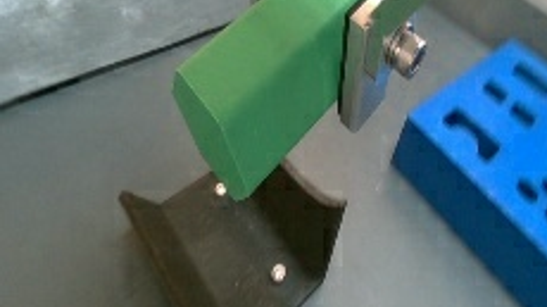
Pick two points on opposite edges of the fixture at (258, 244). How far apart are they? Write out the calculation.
True size: about 12.5 cm
Edges: (162, 290), (347, 202)
Size in the image = sqrt((347 - 162)^2 + (290 - 202)^2) = 205 px
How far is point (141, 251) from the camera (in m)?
0.284
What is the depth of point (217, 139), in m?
0.122
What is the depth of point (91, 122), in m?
0.348
